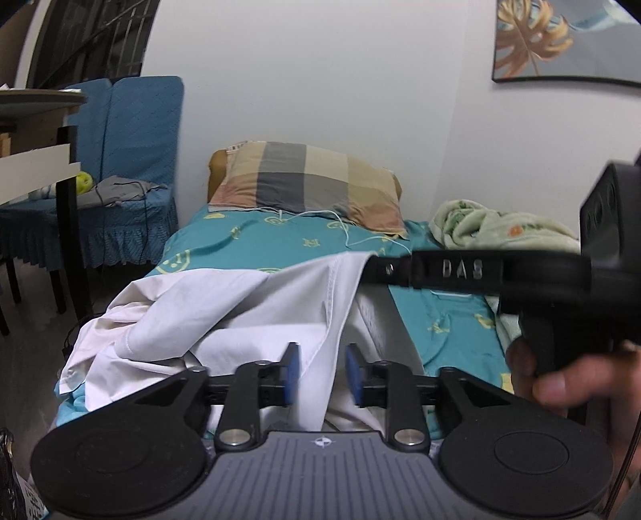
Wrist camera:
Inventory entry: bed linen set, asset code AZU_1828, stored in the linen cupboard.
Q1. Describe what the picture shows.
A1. A black gripper is holding up part of a white cloth over a bed with a teal sheet and a plaid pillow, while a hand is visible at the right.

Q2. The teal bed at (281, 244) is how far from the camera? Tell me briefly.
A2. The z-distance from the camera to the teal bed at (281, 244) is 71.6 cm.

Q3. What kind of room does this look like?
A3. It looks like a bedroom with pale walls.

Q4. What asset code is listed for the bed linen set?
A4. The asset code listed is AZU_1828.

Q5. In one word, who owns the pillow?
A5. Unknown

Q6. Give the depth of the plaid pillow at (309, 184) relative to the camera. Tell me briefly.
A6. Relative to the camera, the plaid pillow at (309, 184) sits at a depth of 105.4 cm.

